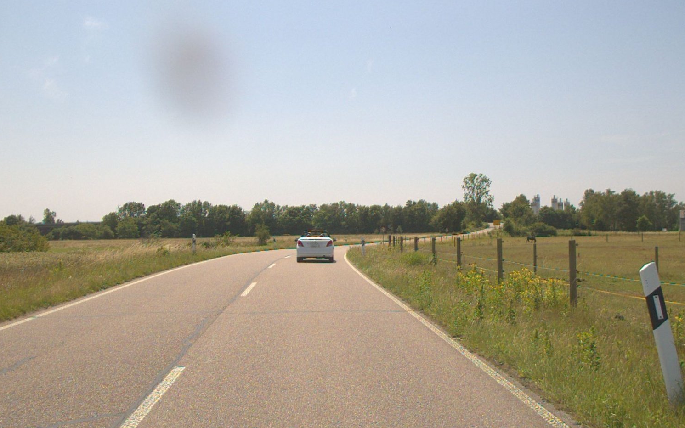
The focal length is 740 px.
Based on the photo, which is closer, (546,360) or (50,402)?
(50,402)

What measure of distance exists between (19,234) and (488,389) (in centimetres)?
6780

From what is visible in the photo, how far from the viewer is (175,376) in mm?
7377

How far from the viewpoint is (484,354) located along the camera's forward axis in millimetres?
8774

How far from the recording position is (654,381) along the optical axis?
599 centimetres

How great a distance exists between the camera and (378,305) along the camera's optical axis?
47.1ft

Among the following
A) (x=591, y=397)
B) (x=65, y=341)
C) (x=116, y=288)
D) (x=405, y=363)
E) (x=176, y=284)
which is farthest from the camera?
(x=176, y=284)

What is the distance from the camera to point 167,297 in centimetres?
1570

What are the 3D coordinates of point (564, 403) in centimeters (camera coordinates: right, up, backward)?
(190, -155, -637)

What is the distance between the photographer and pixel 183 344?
31.2 feet

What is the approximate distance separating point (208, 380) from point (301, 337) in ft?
9.63

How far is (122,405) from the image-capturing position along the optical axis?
242 inches

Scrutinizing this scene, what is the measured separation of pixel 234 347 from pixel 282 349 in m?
0.67

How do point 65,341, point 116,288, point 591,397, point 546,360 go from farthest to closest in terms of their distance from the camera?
point 116,288 → point 65,341 → point 546,360 → point 591,397

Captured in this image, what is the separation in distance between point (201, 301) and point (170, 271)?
410 inches

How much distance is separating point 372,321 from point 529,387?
499cm

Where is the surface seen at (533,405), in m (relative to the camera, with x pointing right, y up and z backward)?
(1.65, -1.58, -6.47)

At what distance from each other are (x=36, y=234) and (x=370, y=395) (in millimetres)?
66397

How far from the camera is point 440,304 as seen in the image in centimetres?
1312

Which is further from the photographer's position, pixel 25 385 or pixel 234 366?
pixel 234 366

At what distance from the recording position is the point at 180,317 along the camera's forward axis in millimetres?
12356

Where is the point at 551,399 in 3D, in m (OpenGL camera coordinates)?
(1.86, -1.58, -6.65)

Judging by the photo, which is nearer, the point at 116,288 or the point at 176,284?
the point at 116,288
